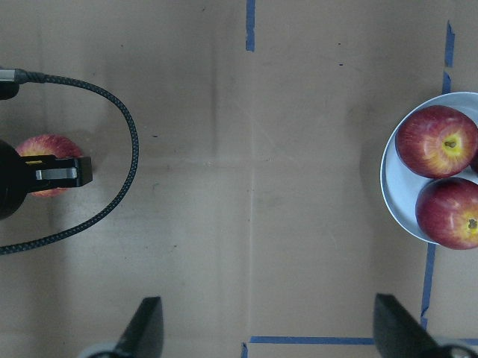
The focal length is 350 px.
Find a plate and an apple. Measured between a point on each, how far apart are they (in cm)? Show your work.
Plate: pixel (400, 184), depth: about 42.1 cm
Apple: pixel (437, 138), depth: about 35.3 cm
Offset across the image: about 4.9 cm
Depth offset = 42.1 - 35.3 = 6.8 cm
Distance = sqrt(offset across the image^2 + depth offset^2) = sqrt(4.9^2 + 6.8^2) = 8.4 cm
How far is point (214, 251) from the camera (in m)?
0.443
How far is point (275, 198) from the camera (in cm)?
43.3
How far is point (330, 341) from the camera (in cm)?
45.6
